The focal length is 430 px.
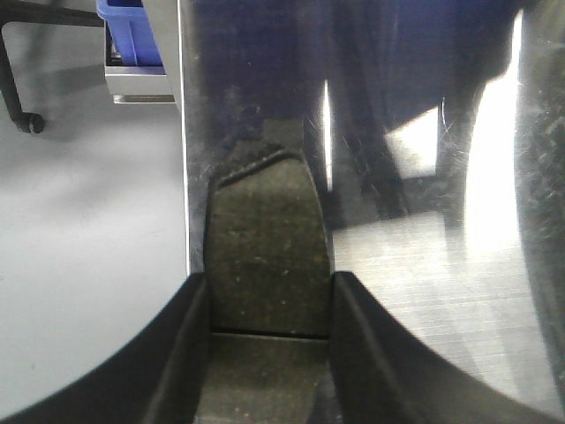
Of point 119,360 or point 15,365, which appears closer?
point 119,360

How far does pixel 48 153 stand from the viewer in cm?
125.0

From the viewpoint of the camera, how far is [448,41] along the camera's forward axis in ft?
1.147

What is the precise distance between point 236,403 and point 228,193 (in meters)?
0.056

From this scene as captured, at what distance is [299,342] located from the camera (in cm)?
11.5

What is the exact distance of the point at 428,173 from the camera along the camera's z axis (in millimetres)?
312

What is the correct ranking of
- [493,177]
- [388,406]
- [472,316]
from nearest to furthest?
[388,406] < [472,316] < [493,177]

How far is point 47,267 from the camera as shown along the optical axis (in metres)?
1.123

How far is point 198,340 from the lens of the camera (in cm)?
9.8

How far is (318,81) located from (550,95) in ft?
0.602

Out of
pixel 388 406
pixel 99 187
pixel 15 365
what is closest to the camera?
pixel 388 406

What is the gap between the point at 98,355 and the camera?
1033mm

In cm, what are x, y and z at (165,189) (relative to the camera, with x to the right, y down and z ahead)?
(-30.7, -0.8, 122.4)

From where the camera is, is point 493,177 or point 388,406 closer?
point 388,406

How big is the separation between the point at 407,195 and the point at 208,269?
0.725ft

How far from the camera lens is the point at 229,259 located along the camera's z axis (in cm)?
11.2

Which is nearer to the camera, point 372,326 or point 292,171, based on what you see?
point 372,326

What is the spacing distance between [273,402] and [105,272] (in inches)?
43.52

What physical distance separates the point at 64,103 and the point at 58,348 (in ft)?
2.291

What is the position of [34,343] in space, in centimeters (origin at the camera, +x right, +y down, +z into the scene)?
(-57.1, 35.9, 104.3)

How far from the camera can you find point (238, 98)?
321 millimetres

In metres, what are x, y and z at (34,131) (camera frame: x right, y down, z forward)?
(-0.690, -0.176, 1.261)

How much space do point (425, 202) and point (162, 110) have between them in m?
1.130
